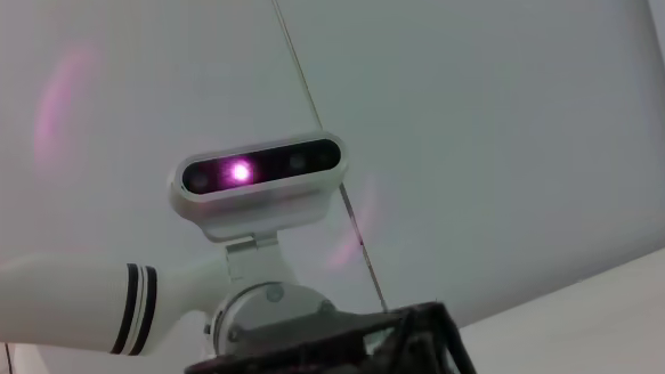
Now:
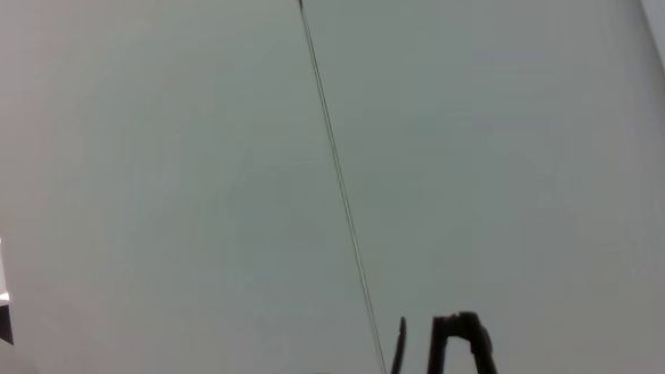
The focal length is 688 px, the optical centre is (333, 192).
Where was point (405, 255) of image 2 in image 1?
[332, 8]
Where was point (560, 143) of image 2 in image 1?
out of view
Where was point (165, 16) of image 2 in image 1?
out of view
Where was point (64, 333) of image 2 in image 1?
out of view
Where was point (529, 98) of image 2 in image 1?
out of view
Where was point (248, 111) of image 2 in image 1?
out of view
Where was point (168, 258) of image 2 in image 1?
[85, 40]
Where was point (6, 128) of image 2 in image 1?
out of view
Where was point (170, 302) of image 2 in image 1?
[99, 86]
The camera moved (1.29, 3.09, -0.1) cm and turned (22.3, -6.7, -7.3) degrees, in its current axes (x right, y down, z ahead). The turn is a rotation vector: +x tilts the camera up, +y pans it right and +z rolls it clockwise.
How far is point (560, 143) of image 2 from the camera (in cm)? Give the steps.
In image 1: out of view, so can't triangulate
Estimated depth ≈ 68.0 cm
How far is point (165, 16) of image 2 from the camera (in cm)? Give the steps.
In image 1: out of view, so can't triangulate
Estimated depth ≈ 71.3 cm
